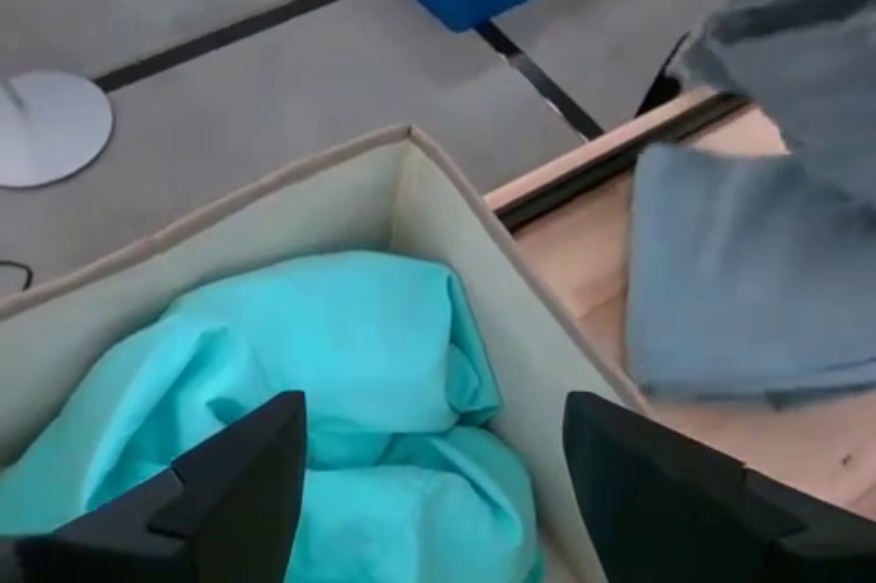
approach-axis distance from fingertips to the teal cloth at 325,403: 17.7 centimeters
the teal cloth at 325,403 left or right of hand: Left
